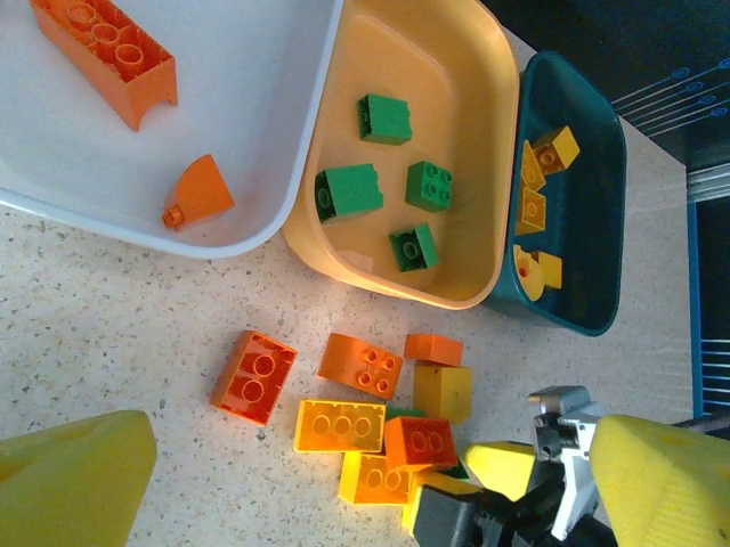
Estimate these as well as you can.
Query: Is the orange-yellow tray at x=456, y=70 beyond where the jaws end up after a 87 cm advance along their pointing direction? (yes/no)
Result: no
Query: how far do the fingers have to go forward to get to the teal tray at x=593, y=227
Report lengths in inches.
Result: 14.1 in ahead.
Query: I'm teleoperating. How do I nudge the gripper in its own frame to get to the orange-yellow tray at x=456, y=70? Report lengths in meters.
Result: Move the gripper 0.073 m to the right, 0.055 m up and 0.364 m forward.
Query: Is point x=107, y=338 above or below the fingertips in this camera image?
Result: Point x=107, y=338 appears above the fingertips in the camera image.
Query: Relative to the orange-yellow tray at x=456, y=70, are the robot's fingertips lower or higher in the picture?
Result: In the picture, the robot's fingertips appear lower than the orange-yellow tray at x=456, y=70.
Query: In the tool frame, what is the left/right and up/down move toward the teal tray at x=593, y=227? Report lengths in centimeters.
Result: In gripper coordinates, pointing the fingers straight at the teal tray at x=593, y=227 calls for a shift of 22.5 cm to the right and 9.0 cm down.
